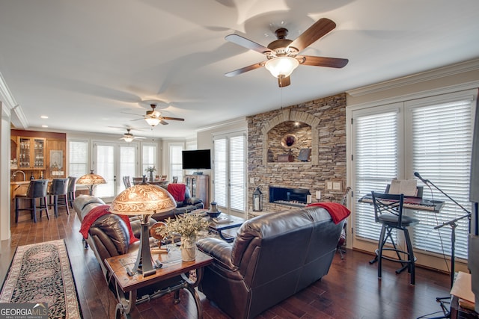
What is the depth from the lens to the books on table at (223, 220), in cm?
410.5
